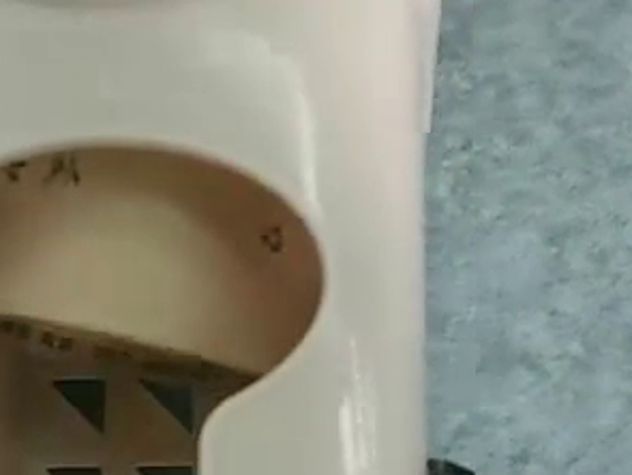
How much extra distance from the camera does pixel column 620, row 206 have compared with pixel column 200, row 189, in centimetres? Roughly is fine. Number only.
9
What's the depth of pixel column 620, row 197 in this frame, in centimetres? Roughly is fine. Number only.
21
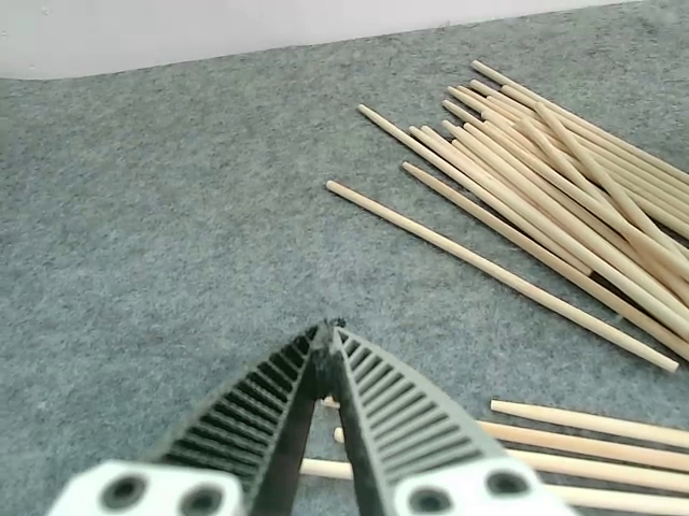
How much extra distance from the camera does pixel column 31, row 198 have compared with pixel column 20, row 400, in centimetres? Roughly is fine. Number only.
11
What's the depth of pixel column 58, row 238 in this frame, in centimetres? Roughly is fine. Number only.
31
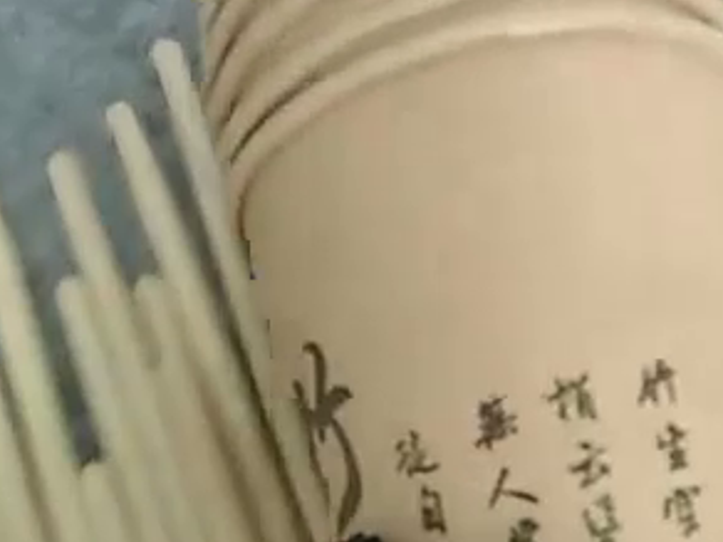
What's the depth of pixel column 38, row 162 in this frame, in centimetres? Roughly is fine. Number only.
21
